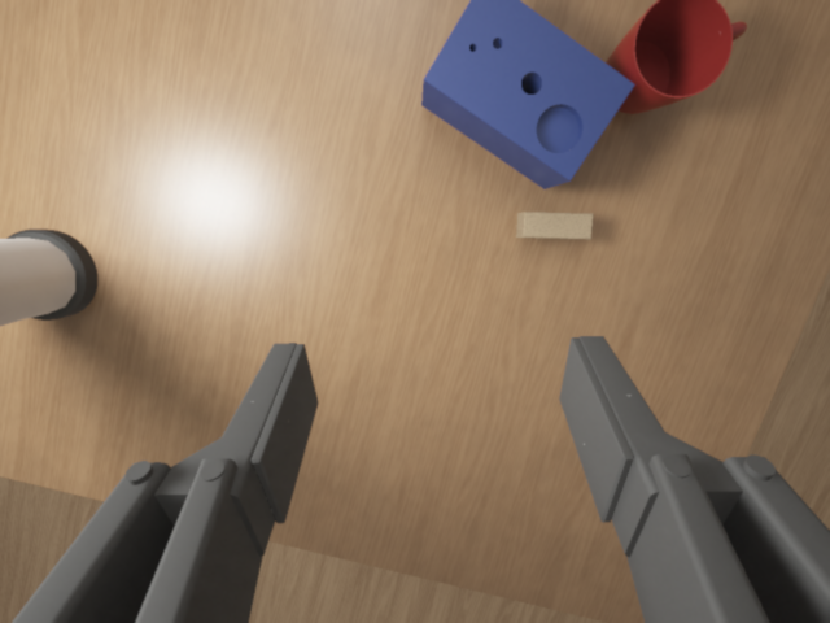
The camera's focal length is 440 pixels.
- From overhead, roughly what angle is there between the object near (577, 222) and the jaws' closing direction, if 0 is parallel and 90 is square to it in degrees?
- 3°
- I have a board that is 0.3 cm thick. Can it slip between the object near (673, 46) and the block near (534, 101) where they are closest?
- yes
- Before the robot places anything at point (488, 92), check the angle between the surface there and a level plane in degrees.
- 0°
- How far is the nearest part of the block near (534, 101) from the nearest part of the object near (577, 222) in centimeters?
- 2.4 cm
